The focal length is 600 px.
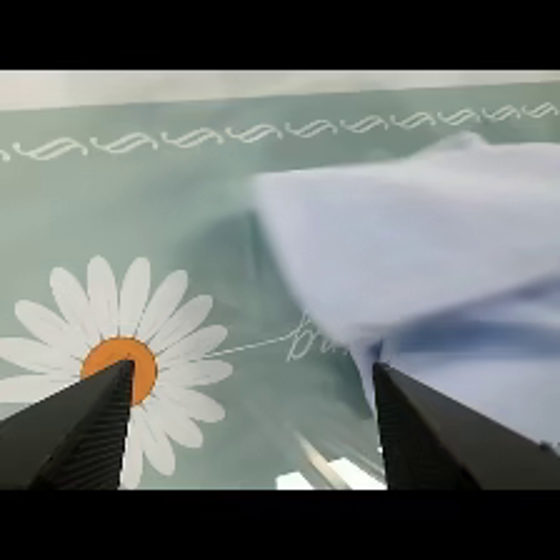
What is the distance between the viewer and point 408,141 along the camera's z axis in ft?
1.203

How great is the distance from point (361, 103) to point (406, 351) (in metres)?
0.154

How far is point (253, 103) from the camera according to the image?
0.324 metres

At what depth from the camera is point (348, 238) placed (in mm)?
355

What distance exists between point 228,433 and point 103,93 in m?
0.191

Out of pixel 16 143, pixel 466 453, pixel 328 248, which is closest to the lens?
pixel 466 453

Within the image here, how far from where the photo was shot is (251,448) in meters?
0.344

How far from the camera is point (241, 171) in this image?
1.063ft

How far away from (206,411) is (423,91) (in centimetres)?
23.2

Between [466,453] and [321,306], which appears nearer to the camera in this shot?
[466,453]

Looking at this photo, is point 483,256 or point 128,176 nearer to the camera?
point 128,176

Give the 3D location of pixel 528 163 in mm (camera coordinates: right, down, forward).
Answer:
(180, -85, 404)

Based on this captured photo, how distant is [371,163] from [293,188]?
5.4cm

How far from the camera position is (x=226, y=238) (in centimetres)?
32.4

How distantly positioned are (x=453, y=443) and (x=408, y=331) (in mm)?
303

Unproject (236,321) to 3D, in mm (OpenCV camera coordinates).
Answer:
(-14, 17, 331)

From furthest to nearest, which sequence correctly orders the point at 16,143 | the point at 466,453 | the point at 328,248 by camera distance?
1. the point at 328,248
2. the point at 16,143
3. the point at 466,453

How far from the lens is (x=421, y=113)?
1.209 feet

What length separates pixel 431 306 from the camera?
0.384 meters

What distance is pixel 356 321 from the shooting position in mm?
363

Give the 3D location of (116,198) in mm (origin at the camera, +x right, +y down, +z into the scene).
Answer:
(-72, -45, 298)

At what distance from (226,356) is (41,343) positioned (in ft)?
0.317

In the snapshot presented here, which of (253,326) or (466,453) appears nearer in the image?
(466,453)
